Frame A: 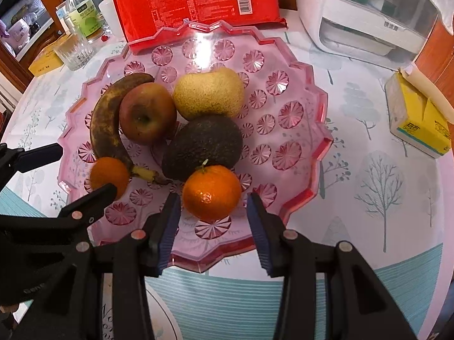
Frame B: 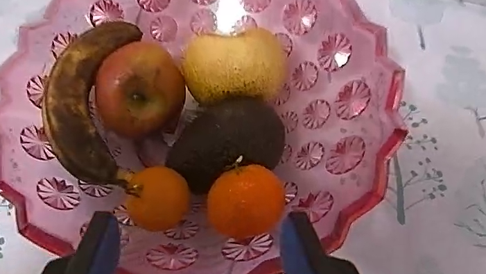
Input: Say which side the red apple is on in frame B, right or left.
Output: left
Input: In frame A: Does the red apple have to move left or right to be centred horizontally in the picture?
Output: right
